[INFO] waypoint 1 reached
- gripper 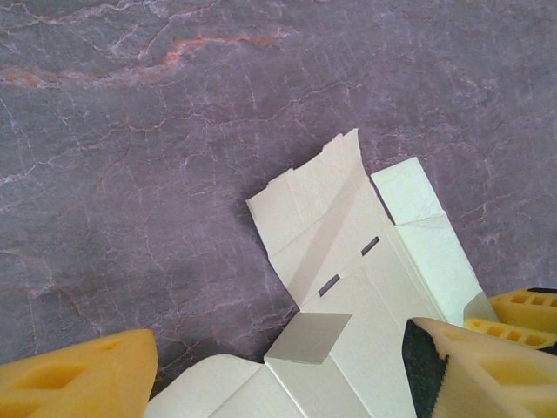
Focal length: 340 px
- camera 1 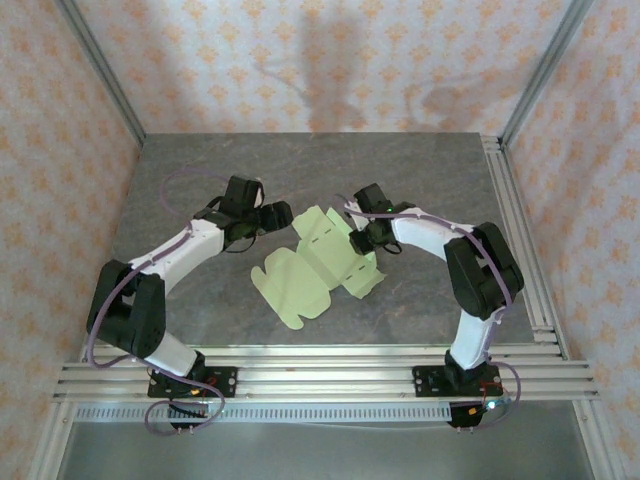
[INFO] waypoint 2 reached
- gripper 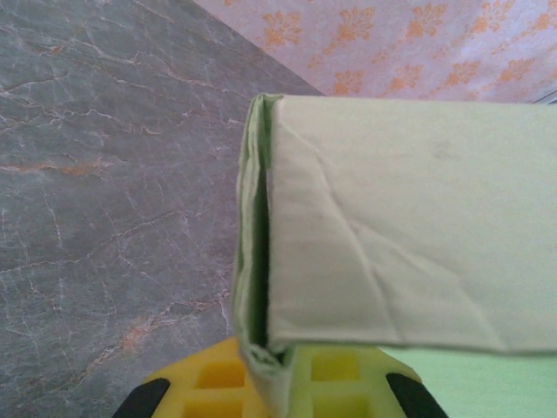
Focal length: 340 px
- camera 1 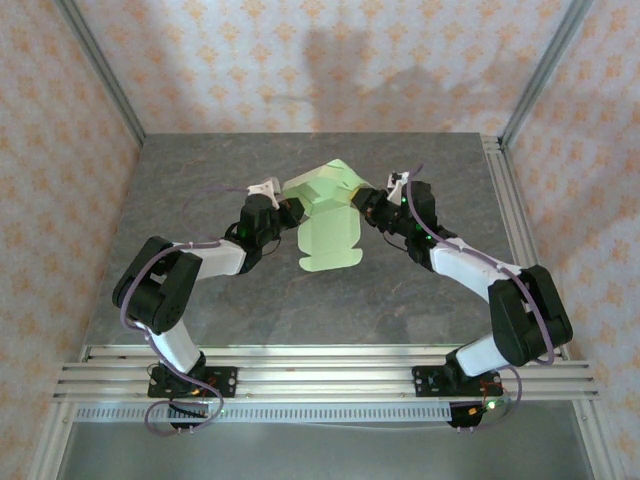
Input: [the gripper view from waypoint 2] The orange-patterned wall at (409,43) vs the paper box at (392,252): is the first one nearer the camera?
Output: No.
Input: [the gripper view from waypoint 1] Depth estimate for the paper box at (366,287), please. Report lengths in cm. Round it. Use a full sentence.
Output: The estimated depth of the paper box at (366,287) from the camera is 25 centimeters.
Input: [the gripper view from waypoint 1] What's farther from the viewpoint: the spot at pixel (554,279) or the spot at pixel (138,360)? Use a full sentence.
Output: Of the spot at pixel (554,279) and the spot at pixel (138,360), the more distant from the viewpoint is the spot at pixel (554,279).
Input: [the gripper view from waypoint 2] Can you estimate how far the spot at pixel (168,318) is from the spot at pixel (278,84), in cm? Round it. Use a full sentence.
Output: The spot at pixel (278,84) and the spot at pixel (168,318) are 32 centimeters apart.
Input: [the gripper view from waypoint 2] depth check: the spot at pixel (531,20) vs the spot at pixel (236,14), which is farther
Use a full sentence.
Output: Of the two, the spot at pixel (531,20) and the spot at pixel (236,14), the farther is the spot at pixel (531,20).
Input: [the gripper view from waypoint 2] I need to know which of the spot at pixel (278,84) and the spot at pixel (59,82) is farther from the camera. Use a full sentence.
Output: Of the pair the spot at pixel (278,84) and the spot at pixel (59,82), the one farther out is the spot at pixel (278,84).
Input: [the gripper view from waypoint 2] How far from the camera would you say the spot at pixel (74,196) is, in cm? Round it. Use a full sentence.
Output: The spot at pixel (74,196) lies at roughly 19 centimeters from the camera.
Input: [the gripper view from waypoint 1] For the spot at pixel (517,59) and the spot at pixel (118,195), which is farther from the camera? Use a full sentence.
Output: As for the spot at pixel (517,59) and the spot at pixel (118,195), the farther away is the spot at pixel (517,59).
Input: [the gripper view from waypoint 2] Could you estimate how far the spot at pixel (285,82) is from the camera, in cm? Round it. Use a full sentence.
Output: The spot at pixel (285,82) has a depth from the camera of 44 centimeters.
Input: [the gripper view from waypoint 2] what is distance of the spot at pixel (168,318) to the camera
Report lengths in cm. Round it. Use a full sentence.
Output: The distance between the lens and the spot at pixel (168,318) is 20 centimeters.
